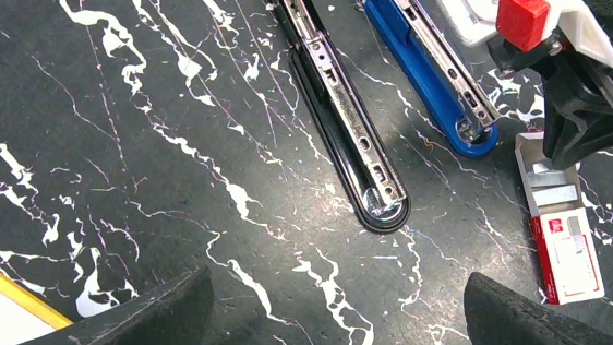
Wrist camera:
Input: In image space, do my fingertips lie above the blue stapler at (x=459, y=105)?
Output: No.
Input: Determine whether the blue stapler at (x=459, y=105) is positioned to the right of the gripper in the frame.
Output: yes
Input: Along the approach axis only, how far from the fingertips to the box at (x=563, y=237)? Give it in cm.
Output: Still 11.9 cm.
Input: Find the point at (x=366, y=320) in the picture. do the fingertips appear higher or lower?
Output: In the picture, the fingertips appear higher than the point at (x=366, y=320).
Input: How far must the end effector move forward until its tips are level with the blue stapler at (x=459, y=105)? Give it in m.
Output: 0.191 m ahead.
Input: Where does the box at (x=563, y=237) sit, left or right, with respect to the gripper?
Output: That's right.
